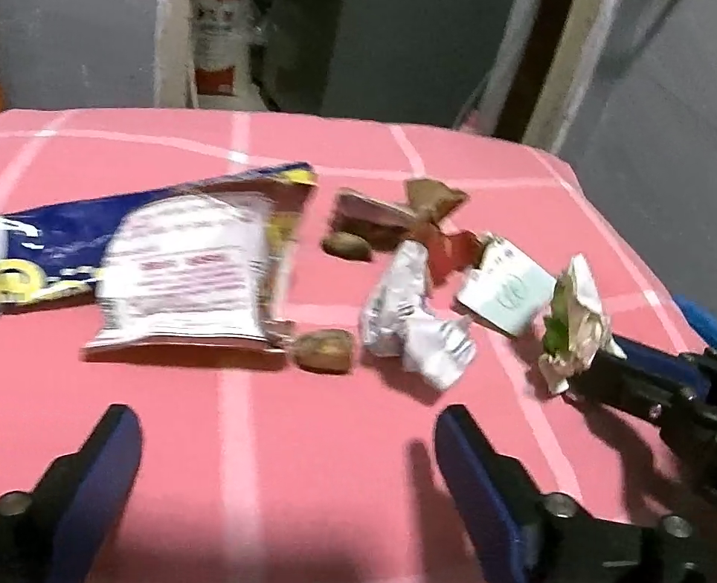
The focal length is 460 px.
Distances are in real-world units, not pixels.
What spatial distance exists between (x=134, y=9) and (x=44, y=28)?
121 millimetres

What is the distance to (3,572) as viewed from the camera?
0.144ft

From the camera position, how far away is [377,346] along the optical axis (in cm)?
14.7

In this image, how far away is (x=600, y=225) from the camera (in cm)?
25.3

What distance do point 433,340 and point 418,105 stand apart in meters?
1.12

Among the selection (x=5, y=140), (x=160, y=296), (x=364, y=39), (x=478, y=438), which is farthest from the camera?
(x=364, y=39)

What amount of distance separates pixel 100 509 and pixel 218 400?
56 millimetres

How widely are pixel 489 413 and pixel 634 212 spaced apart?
33.79 inches

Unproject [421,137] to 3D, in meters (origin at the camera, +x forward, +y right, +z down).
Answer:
(0.301, 0.046, -0.105)

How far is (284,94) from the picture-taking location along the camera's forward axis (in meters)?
1.24

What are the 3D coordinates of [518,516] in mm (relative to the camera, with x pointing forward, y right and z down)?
(74, 31, 41)

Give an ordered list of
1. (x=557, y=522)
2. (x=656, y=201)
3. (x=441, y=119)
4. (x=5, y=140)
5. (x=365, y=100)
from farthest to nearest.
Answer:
(x=441, y=119)
(x=365, y=100)
(x=656, y=201)
(x=5, y=140)
(x=557, y=522)

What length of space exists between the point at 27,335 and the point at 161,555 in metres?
0.08

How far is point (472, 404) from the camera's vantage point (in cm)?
15.4

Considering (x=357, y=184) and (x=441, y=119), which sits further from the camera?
(x=441, y=119)

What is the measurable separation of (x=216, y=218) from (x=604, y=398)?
0.15m

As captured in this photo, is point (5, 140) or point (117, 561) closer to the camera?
point (117, 561)

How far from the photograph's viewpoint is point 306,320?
6.45 inches

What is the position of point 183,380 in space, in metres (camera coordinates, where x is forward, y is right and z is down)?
(0.131, -0.053, 0.028)

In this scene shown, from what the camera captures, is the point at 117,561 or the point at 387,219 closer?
the point at 117,561

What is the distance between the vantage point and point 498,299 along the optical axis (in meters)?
0.18

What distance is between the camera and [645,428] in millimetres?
162

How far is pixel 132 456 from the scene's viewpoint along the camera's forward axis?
99 mm
